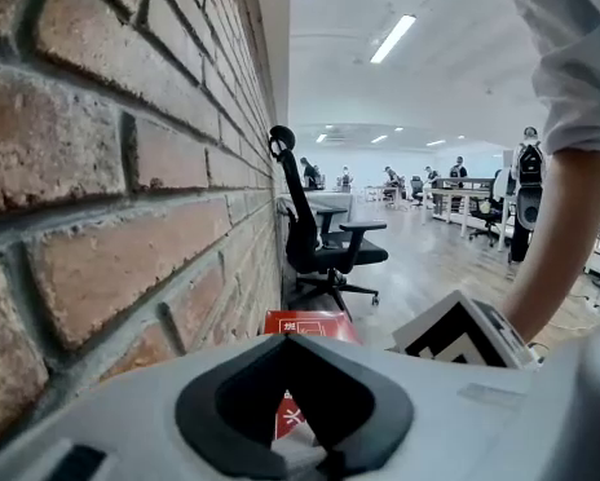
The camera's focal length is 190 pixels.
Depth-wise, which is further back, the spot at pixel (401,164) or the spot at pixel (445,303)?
The spot at pixel (401,164)
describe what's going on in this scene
a gripper is down near a red item with white markings, right beside a brick wall, with someone's arm reaching in on the right. behind it is a big, bright office-like room with a black swivel chair, desks and several people in the distance.
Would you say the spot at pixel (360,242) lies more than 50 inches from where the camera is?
No
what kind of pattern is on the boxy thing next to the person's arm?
it has a bold black and white geometric pattern, like a printed marker.
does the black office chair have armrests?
yes, it does
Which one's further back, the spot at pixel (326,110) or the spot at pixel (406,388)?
The spot at pixel (326,110)
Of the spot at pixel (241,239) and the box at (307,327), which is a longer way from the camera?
The box at (307,327)
